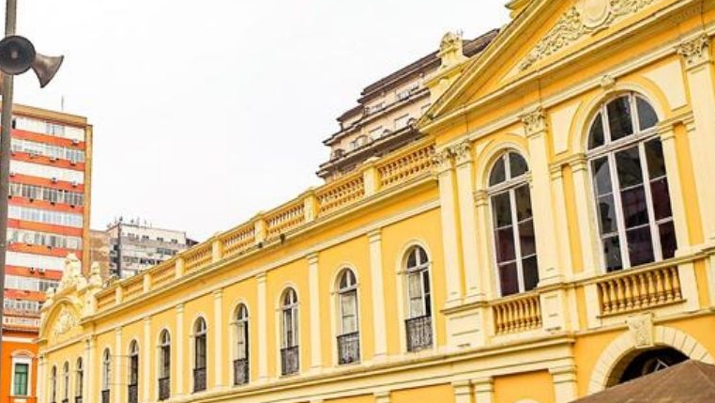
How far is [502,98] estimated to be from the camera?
734 inches

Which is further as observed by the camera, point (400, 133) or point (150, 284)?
point (400, 133)

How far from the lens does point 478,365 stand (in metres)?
18.5

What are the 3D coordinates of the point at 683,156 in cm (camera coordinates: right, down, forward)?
(488, -69, 1551)

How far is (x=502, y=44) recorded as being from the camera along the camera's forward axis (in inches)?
731

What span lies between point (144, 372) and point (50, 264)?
49.2 metres

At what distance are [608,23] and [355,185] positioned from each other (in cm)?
814

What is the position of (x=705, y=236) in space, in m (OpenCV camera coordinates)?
(4.96, 0.49, 14.84)

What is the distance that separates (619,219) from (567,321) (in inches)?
73.9

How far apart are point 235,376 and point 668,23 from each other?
618 inches

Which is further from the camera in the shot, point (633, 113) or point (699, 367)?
point (633, 113)

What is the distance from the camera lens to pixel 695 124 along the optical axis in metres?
15.2

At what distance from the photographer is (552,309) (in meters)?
17.0

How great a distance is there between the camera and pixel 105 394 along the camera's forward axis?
3487 cm

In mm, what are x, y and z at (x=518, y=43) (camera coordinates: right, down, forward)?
(2933, -2893, 18492)

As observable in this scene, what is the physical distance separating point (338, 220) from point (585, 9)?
26.7 feet

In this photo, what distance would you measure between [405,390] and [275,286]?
6216mm

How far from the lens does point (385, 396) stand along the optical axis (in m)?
21.1

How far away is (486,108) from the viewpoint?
19.1 metres

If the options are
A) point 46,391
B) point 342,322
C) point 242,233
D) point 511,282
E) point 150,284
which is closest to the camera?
point 511,282

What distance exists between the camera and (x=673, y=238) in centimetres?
1568

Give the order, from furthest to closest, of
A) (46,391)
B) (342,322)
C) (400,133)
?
(400,133) → (46,391) → (342,322)

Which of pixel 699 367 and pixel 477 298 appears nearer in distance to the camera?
pixel 699 367
